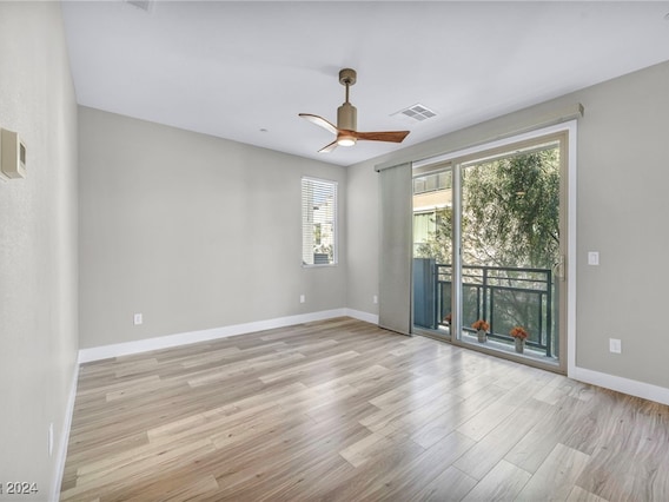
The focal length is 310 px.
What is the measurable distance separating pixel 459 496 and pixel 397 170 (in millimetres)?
3874

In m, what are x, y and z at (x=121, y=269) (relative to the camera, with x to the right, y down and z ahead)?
(-2.36, 0.20, 3.60)

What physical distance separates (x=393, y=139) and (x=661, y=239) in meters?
2.32

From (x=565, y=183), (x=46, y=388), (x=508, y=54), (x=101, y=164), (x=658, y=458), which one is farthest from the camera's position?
(x=101, y=164)

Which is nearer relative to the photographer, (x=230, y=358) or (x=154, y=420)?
(x=154, y=420)

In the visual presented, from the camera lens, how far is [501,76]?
260cm

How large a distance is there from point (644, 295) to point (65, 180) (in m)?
4.59

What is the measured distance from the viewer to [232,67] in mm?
2599

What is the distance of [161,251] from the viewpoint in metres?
3.86

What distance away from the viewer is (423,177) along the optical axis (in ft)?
14.5

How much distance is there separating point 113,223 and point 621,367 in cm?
517

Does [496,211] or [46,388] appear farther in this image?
[496,211]

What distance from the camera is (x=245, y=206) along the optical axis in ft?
14.8

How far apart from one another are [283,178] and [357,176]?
1.32 m

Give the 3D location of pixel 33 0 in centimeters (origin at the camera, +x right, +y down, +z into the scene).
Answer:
(-120, -100, 131)

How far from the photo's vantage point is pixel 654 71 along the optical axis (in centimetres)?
243

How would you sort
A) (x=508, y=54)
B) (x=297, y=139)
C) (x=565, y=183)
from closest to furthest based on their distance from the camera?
(x=508, y=54) < (x=565, y=183) < (x=297, y=139)

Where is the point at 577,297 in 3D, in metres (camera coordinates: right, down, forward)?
(2.30, 0.44, 2.86)

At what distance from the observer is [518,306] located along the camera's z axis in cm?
355

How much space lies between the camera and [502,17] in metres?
1.95

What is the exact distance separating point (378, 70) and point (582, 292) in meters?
2.72

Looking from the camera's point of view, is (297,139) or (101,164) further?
(297,139)

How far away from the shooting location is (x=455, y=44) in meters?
2.22
